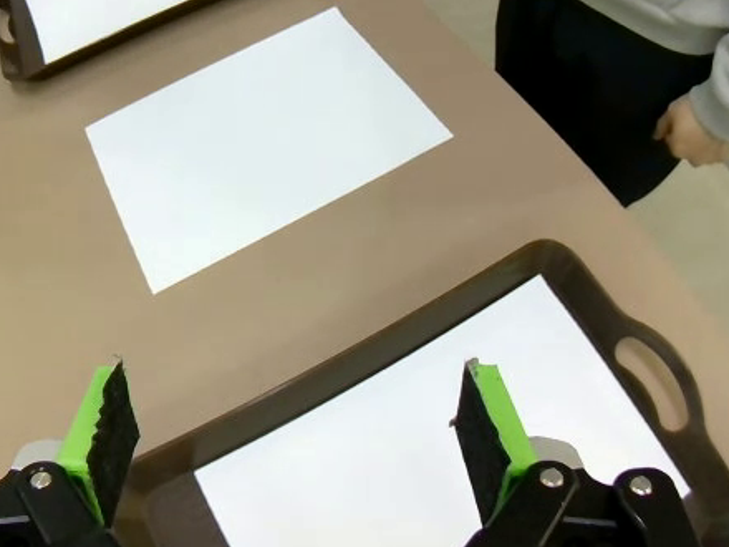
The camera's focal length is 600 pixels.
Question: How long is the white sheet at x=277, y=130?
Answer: roughly 29.2 cm

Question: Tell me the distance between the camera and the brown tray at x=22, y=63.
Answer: roughly 64.5 cm

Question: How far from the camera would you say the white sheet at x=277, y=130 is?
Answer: roughly 54.7 cm

